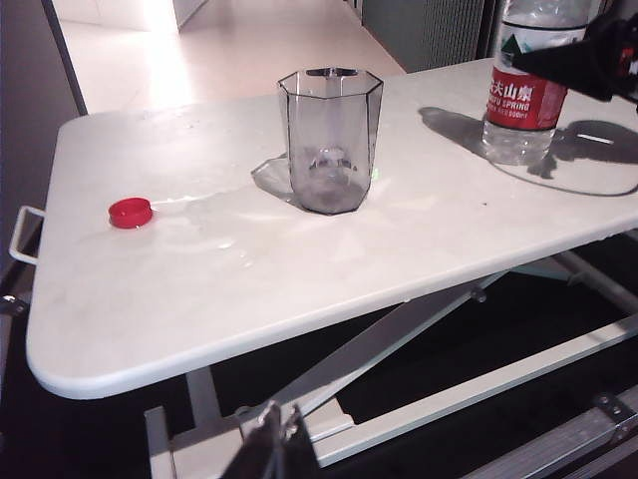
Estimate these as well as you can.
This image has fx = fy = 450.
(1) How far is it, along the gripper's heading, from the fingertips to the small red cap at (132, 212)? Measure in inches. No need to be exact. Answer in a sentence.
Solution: The small red cap at (132, 212) lies ahead of the gripper tips, along the gripper axis, by 11 in.
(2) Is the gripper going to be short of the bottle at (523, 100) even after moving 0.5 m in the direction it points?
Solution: No.
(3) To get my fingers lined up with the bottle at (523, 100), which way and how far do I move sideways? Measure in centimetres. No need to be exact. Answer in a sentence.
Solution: In the left-right direction, the bottle at (523, 100) is displaced from the claw by 18 cm right.
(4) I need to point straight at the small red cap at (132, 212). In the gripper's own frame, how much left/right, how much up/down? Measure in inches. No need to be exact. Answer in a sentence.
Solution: The alignment correction needed for the small red cap at (132, 212) in the end effector's frame is 6 in left and 3 in down.
